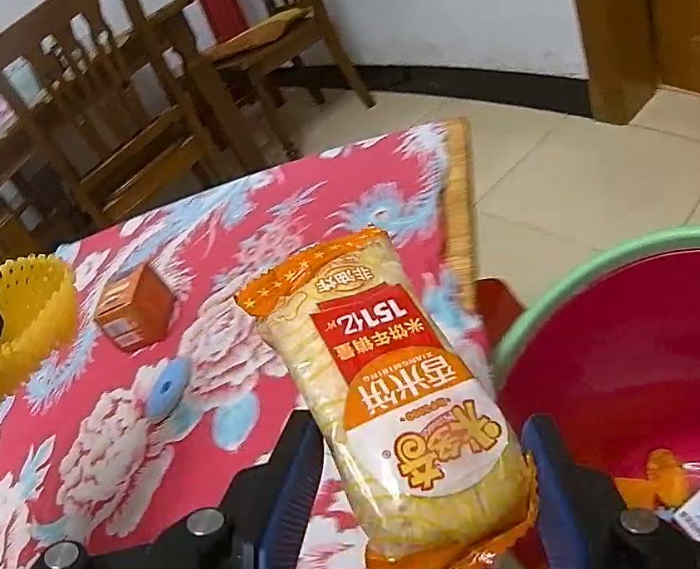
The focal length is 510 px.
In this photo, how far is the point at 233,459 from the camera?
26.4 cm

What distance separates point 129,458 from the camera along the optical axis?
30.0 cm

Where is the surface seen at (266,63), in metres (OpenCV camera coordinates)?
(-0.300, -0.738, 1.597)

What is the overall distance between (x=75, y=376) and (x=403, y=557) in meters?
0.393

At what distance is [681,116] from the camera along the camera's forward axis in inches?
45.04

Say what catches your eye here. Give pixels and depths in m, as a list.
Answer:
- sleeve (17,325): 0.213 m
- orange rice-cracker packet (394,384): 0.112 m
- blue disc (168,388): 0.324 m

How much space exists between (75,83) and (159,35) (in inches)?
12.38

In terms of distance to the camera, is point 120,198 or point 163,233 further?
point 120,198

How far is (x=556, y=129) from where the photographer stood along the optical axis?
132.8 centimetres

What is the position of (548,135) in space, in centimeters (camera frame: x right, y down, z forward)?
(55.0, -42.5, 132.1)

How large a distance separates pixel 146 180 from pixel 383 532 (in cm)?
126.5

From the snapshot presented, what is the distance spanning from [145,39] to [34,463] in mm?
1043

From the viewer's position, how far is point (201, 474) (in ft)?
0.873

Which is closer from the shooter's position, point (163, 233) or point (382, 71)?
point (163, 233)

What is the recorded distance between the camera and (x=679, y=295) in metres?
0.278

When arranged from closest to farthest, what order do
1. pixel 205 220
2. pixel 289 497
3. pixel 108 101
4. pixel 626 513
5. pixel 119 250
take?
pixel 626 513 < pixel 289 497 < pixel 205 220 < pixel 119 250 < pixel 108 101

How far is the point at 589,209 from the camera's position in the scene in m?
1.065

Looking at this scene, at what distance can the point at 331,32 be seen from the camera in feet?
5.644
